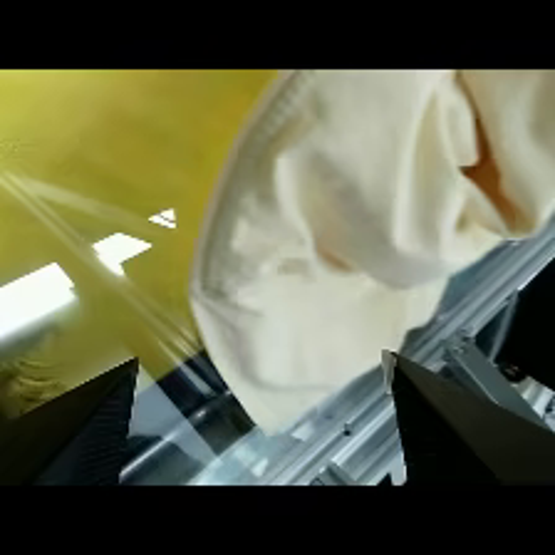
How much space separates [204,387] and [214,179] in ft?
0.486

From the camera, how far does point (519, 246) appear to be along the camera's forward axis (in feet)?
2.056

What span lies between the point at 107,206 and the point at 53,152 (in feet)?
0.122

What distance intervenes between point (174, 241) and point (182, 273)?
0.077ft

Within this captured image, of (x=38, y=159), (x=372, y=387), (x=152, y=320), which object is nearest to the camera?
(x=38, y=159)

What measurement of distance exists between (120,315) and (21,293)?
5.8 cm

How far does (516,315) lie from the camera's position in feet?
2.140

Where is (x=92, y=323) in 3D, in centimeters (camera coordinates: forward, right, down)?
(28.4, -7.9, 1.7)

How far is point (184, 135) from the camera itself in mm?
260

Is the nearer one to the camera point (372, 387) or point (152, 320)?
point (152, 320)

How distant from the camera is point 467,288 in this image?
573mm

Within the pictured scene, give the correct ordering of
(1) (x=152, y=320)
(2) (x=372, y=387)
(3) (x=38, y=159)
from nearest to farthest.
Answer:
(3) (x=38, y=159) < (1) (x=152, y=320) < (2) (x=372, y=387)

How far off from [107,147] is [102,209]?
0.092 ft

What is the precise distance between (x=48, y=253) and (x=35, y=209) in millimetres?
23

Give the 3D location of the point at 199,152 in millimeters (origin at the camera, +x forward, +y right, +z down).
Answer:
(271, -27, -62)

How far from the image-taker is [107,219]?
256 mm

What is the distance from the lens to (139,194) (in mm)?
261

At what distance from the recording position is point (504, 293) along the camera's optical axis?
1.970ft

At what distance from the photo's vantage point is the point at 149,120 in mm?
243

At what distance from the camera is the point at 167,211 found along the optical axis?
0.278 meters

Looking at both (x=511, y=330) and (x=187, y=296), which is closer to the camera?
(x=187, y=296)

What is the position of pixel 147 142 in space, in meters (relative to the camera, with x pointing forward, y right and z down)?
(0.248, -0.046, -0.060)

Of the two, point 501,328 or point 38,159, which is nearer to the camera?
point 38,159
